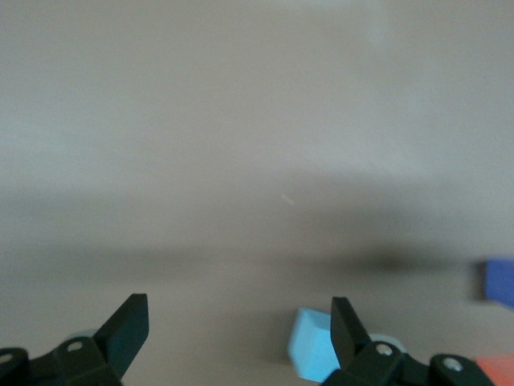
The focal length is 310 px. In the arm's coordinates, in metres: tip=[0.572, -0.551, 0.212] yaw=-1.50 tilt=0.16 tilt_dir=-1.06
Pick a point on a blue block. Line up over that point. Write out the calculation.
Blue block: at (499, 285)
Going straight down, the gripper lands at: (225, 245)
Gap right in the image: about 0.346 m
Gap up in the image: about -0.065 m
Image right, in the arm's axes = (cos(yaw), sin(yaw)) = (cos(-1.50), sin(-1.50)) = (0.071, -0.997)
Image up, in the arm's axes = (-sin(yaw), cos(yaw)) = (0.997, 0.071)
Move = gap right * image right + gap up * image up = 0.346 * (0.071, -0.997) + (-0.065) * (0.997, 0.071) = (-0.040, -0.350) m
Target = tip + move = (0.572, -0.551) + (-0.040, -0.350) = (0.532, -0.901) m
Length of the move = sqrt((-0.040)^2 + (-0.350)^2) = 0.352 m
Lined up to begin with (within 0.02 m)? 0.352 >= 0.02, so no
